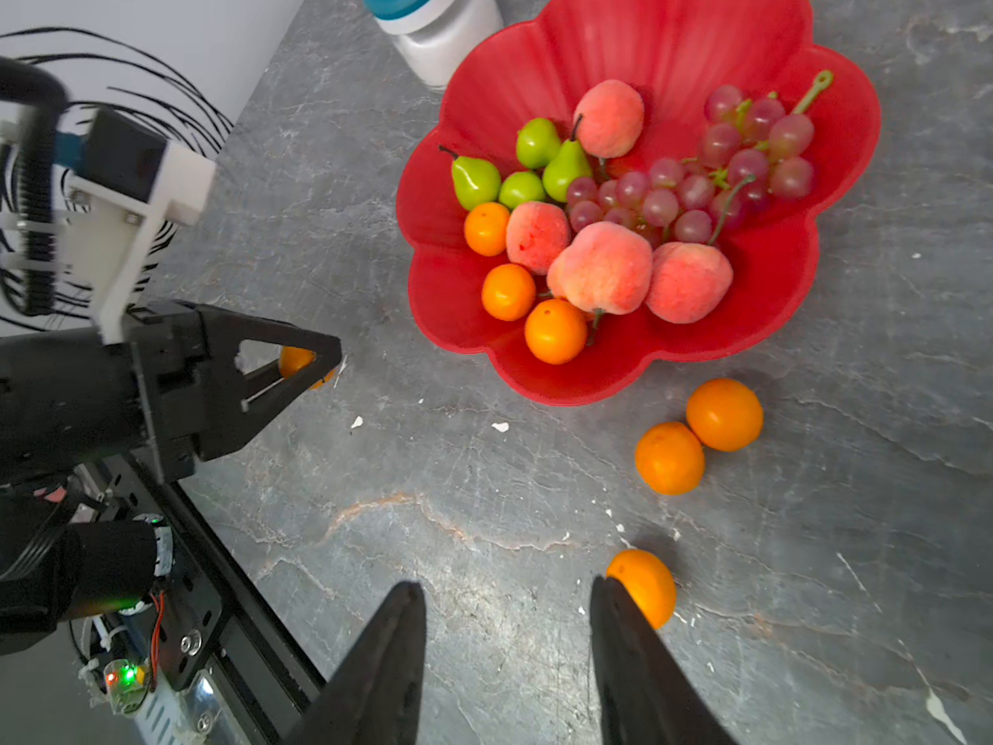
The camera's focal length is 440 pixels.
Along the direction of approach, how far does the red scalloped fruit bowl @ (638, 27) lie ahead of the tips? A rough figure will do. 27 cm.
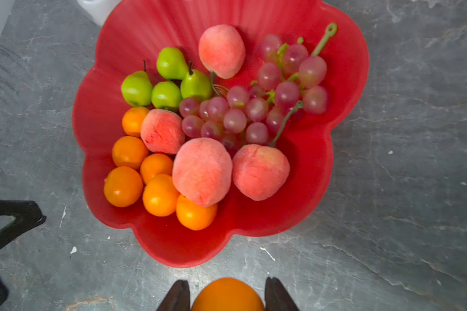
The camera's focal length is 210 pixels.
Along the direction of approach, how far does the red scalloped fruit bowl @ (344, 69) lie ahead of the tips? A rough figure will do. 9 cm.
